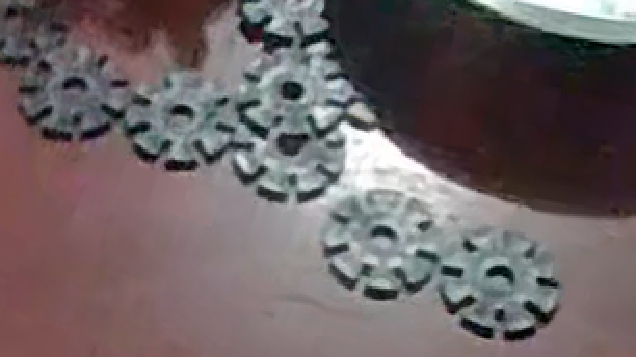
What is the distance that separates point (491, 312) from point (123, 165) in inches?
4.30

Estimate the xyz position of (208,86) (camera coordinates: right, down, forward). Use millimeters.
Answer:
(-32, -27, 395)

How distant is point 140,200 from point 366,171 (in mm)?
64

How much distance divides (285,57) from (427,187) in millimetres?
58

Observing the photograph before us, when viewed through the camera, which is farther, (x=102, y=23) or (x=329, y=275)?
(x=102, y=23)

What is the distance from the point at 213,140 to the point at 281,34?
1.70 inches

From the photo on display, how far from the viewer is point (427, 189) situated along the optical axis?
15.09 inches

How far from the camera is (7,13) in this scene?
0.400m

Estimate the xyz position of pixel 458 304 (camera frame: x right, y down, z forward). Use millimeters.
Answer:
(37, 33, 365)

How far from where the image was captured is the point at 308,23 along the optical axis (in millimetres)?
409

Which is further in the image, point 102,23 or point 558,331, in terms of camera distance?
point 102,23

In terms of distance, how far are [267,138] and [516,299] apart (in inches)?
3.27

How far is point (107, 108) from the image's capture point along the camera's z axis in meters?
0.389

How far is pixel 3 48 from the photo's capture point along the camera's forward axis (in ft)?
1.293

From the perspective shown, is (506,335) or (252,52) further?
(252,52)

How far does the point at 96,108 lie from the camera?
388mm

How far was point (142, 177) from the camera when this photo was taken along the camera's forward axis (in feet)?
1.239

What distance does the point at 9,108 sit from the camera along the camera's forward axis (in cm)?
38.4

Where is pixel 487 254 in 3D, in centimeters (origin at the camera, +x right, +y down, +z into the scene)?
(4.6, 2.1, 37.3)

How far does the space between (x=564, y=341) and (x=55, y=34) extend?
172mm

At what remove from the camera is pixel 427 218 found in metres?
0.377
